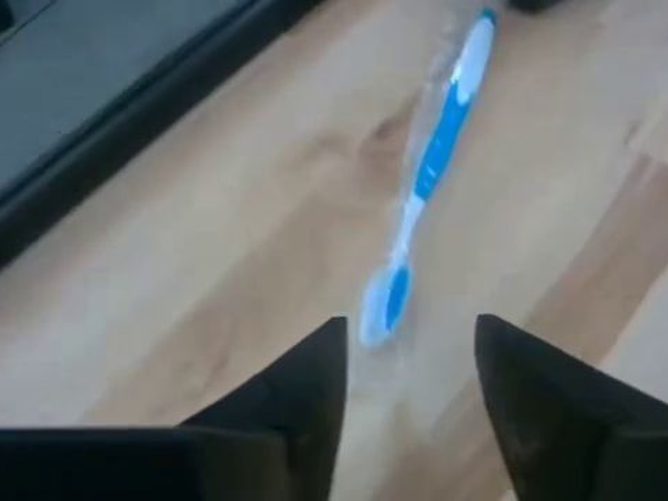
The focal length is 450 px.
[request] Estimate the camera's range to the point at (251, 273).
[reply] 18.9 cm
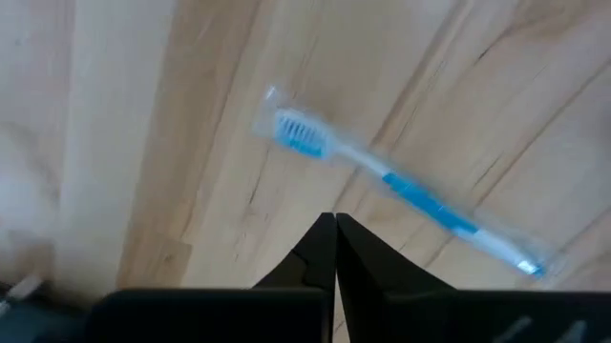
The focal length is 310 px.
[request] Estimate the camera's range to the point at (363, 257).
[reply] 7.2 cm
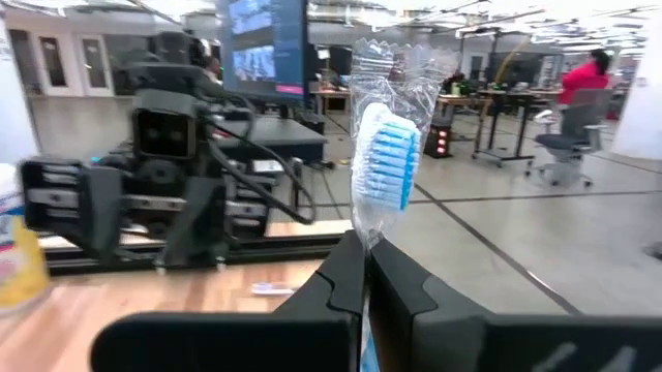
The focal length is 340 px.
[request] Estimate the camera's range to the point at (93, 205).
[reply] 24.1 cm
